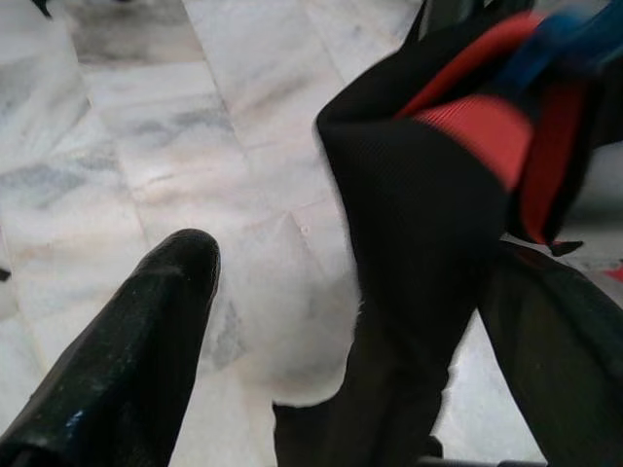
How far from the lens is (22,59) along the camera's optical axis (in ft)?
3.216

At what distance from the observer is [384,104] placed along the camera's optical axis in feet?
0.306

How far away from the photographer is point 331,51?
3.510 ft

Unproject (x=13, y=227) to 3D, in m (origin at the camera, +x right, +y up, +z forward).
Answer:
(-0.645, 0.013, 0.840)

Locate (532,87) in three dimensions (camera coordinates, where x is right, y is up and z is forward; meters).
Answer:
(0.051, 0.034, 0.091)

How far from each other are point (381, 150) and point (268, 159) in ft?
2.877

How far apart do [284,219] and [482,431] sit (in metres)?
0.591

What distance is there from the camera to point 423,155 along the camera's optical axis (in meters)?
0.085

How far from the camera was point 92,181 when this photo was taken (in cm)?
88.5

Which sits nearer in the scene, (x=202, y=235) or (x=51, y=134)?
(x=202, y=235)

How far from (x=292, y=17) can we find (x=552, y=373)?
3.969 ft

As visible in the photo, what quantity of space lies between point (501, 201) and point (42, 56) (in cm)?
123.4

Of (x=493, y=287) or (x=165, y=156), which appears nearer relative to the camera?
(x=493, y=287)

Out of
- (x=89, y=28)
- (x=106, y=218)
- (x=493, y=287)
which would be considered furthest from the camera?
(x=89, y=28)

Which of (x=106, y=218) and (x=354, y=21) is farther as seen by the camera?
(x=354, y=21)

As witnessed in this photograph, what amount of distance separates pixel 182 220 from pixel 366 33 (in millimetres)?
730

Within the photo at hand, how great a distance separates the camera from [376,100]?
0.308ft

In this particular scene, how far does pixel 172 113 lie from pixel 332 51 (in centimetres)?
45.7

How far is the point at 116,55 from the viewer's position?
39.40 inches

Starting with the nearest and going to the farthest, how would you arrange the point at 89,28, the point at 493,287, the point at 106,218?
1. the point at 493,287
2. the point at 106,218
3. the point at 89,28

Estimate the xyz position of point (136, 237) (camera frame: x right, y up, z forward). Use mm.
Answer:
(-383, -10, 847)

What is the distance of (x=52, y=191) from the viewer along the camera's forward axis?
2.860ft

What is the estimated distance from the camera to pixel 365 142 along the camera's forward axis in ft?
0.279
